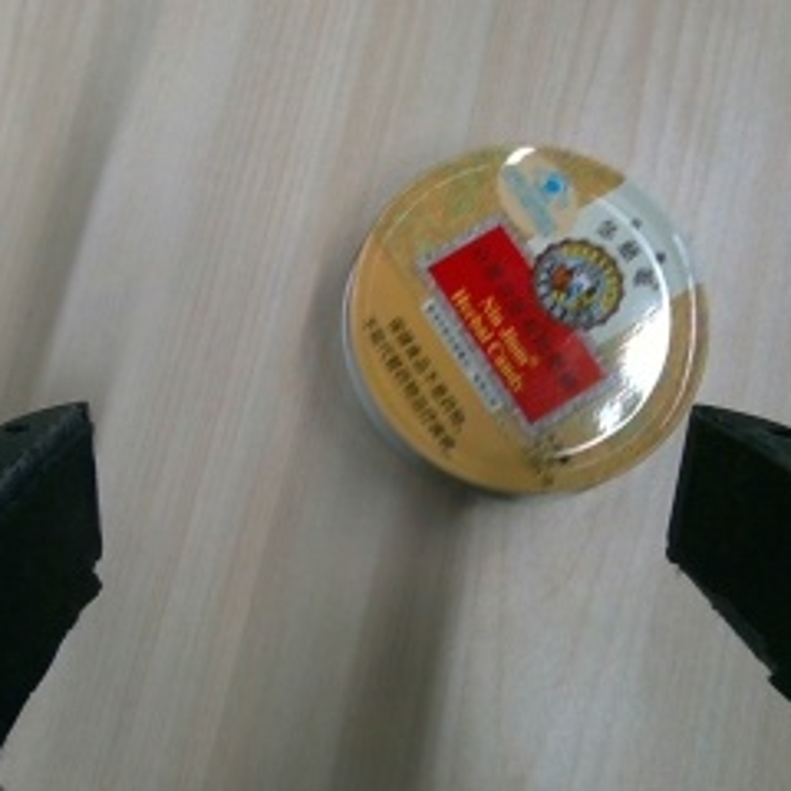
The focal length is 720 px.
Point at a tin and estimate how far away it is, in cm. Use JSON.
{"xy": [525, 318], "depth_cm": 13.9}
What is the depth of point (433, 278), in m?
0.14
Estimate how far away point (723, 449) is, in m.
0.09
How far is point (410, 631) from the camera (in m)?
0.15
